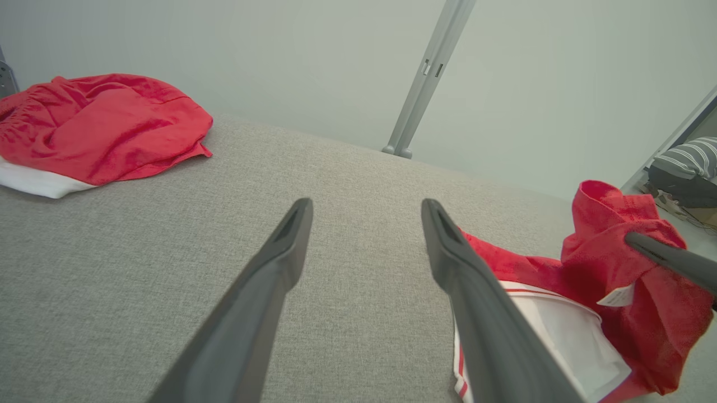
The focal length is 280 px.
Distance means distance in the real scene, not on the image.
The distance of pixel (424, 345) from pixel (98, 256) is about 251 mm.
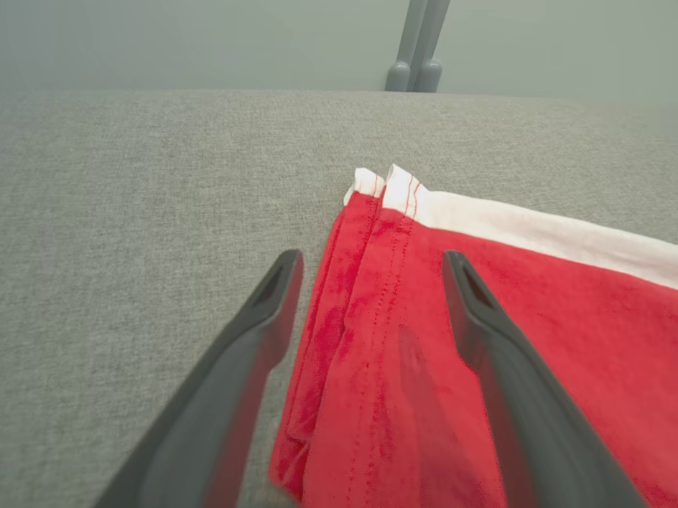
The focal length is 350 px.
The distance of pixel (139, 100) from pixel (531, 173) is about 244 mm.
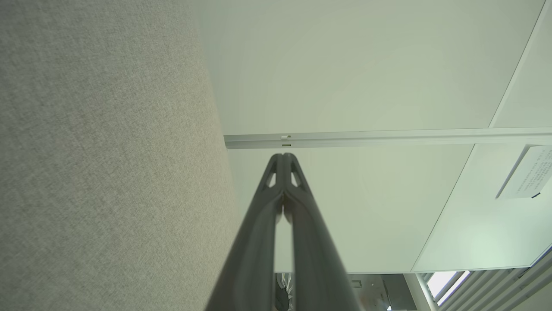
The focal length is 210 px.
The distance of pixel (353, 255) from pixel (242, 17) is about 1185 mm.
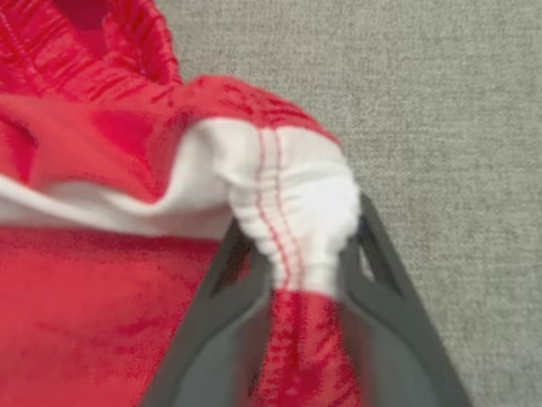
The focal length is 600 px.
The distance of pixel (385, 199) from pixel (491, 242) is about 24 mm.
